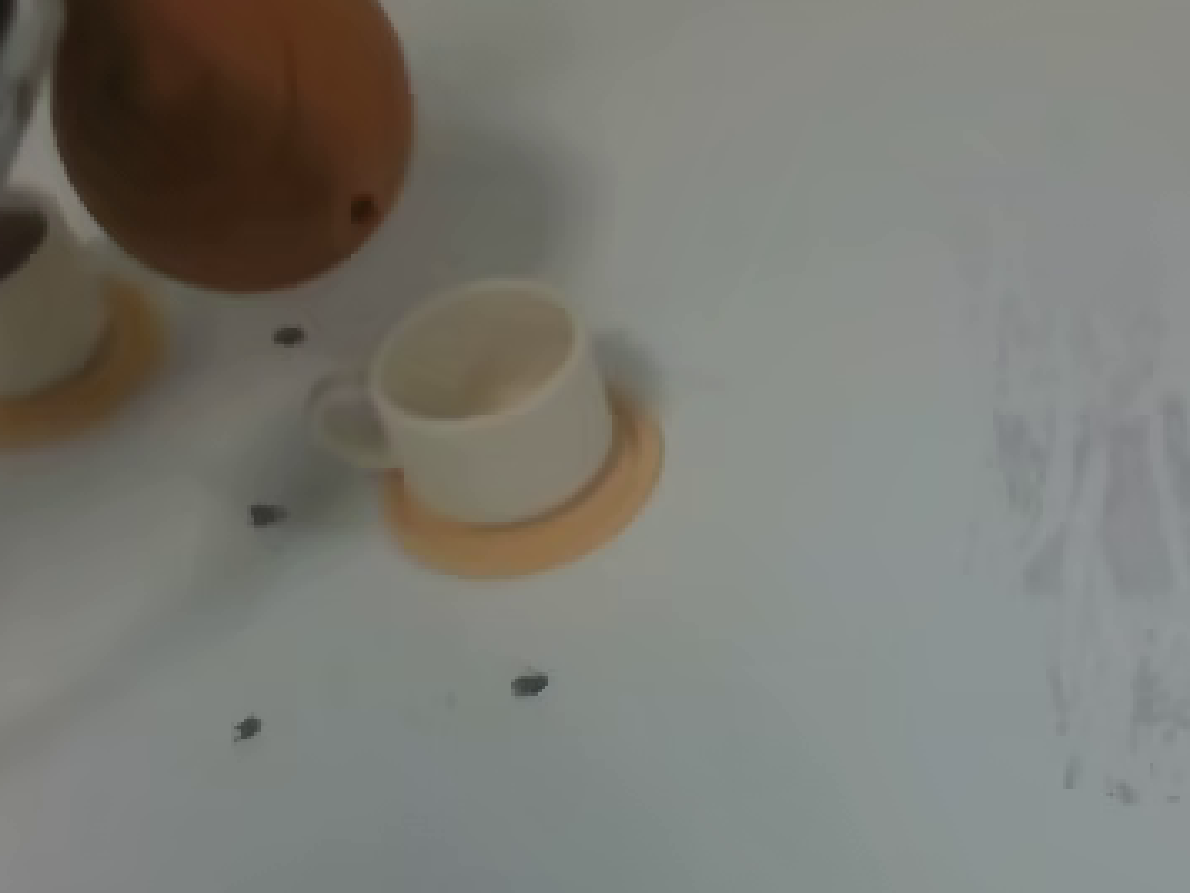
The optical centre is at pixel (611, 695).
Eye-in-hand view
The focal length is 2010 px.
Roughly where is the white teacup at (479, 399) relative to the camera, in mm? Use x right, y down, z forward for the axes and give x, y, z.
(-34, -76, 521)

